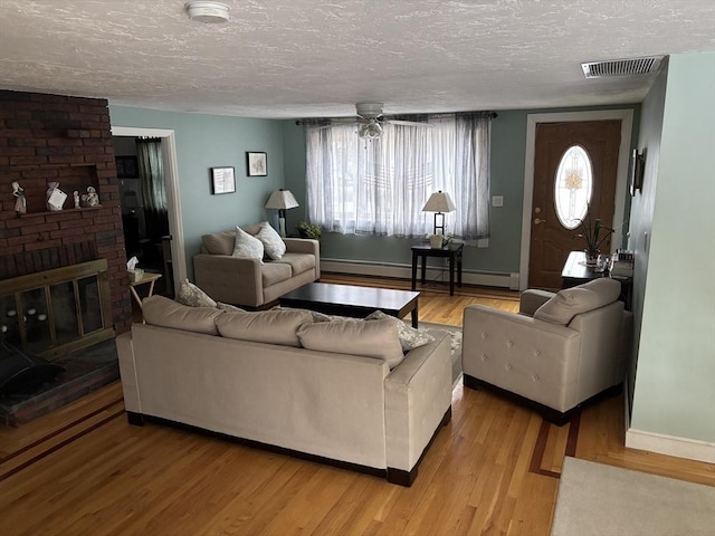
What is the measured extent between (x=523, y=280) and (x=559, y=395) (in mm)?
3549

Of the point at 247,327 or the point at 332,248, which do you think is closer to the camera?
the point at 247,327

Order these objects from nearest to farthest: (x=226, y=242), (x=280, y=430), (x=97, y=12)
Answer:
(x=97, y=12)
(x=280, y=430)
(x=226, y=242)

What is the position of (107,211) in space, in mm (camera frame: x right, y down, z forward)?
(-2256, -510, 4785)

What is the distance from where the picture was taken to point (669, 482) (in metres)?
2.83

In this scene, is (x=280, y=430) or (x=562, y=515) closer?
(x=562, y=515)

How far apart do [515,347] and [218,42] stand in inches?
101

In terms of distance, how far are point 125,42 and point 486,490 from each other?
278 centimetres

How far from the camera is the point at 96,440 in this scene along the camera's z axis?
3.36 meters

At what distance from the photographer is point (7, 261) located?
3.99m

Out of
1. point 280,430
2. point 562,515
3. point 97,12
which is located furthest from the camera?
point 280,430

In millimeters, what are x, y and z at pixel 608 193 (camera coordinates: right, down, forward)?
(2915, -863, 6156)

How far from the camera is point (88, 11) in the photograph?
1.78m

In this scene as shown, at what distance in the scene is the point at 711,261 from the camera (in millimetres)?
2814

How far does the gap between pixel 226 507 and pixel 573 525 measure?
1.71 m

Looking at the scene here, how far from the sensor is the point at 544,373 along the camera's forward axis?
340cm

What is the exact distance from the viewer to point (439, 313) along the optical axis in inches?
232

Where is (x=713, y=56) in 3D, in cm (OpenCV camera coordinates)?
(177, -105, 263)

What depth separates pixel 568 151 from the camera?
246 inches

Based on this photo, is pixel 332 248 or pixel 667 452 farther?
pixel 332 248

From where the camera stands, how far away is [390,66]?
2941mm

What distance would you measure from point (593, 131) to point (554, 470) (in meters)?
4.43

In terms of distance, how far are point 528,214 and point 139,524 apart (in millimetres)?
5429
